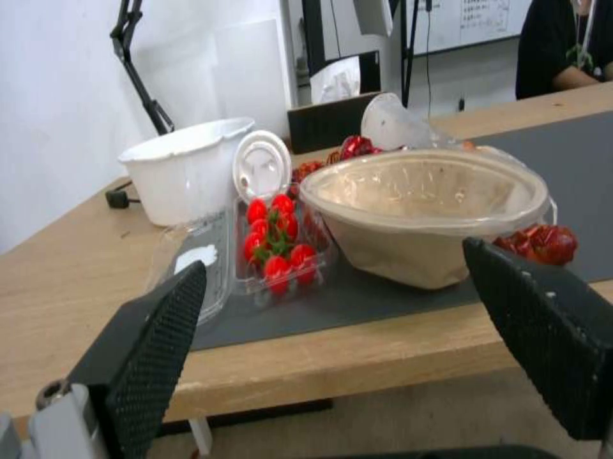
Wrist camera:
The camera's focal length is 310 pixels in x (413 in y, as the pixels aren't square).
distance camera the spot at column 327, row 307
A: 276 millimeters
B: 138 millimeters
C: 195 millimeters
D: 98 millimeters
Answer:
A
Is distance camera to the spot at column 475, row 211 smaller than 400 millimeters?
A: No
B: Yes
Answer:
B
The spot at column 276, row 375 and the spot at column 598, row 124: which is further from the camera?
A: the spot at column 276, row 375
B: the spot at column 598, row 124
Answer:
B
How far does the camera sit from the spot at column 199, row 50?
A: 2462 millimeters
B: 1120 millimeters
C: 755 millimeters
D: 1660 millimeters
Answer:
C
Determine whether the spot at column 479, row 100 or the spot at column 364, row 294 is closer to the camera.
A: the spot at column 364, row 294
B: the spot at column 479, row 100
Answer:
A
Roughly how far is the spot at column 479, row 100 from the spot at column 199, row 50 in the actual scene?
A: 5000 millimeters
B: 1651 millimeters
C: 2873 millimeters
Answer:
C
